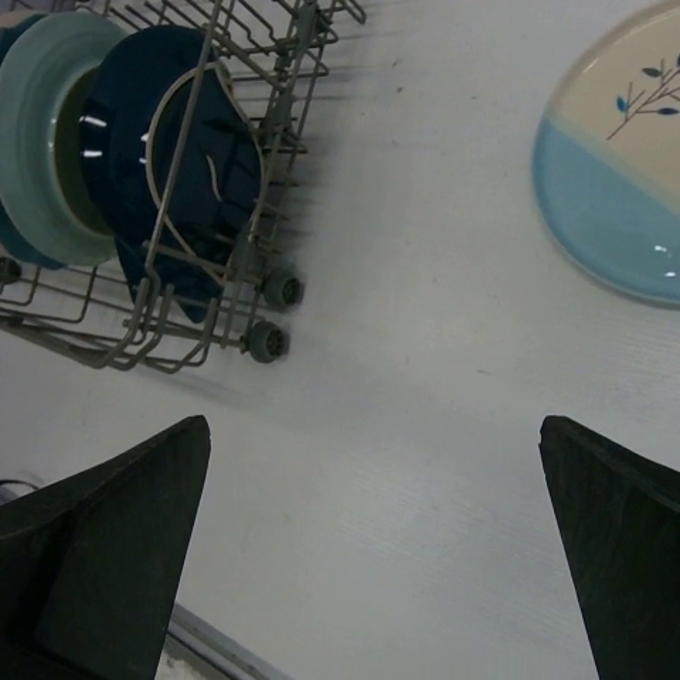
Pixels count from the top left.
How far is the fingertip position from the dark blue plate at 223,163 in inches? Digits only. 12.7
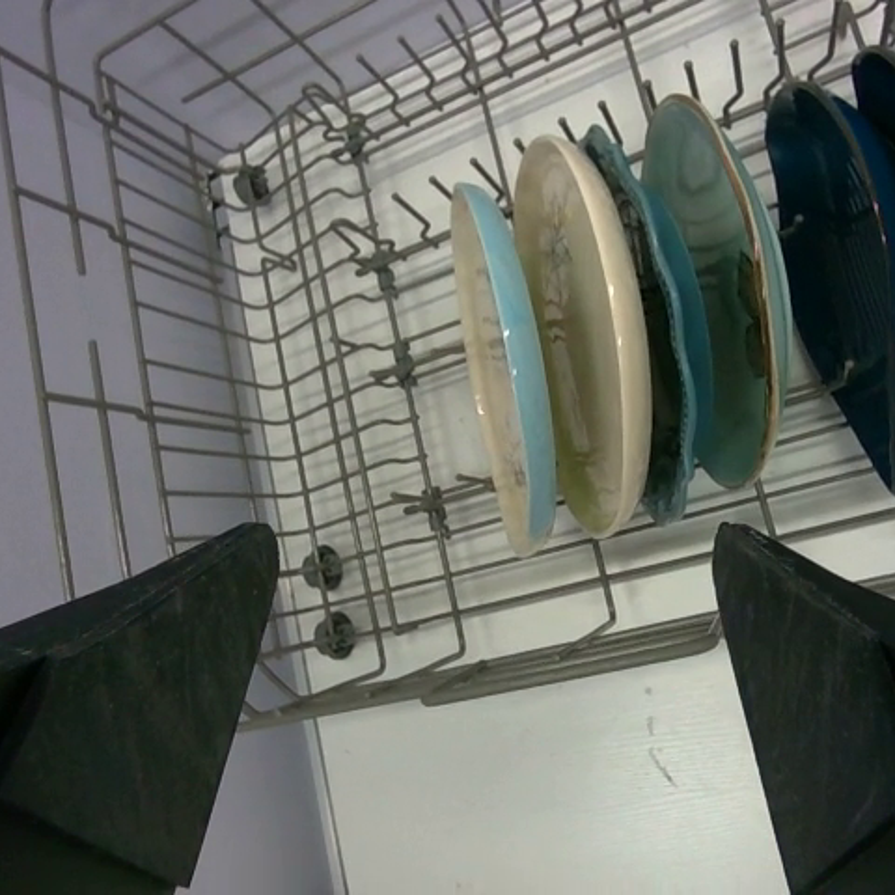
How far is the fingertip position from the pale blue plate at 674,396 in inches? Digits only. 7.1
